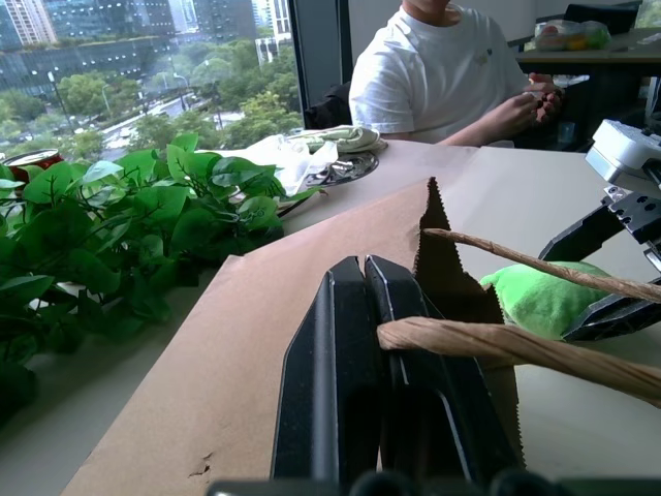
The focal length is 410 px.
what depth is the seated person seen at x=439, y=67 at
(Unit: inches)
36.3 in

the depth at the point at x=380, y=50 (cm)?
91.8 cm

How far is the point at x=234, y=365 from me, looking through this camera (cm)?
14.6 cm

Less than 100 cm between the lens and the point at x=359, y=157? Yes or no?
yes

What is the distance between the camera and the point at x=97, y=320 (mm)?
377 mm

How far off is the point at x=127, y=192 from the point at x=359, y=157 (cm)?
43.9 cm

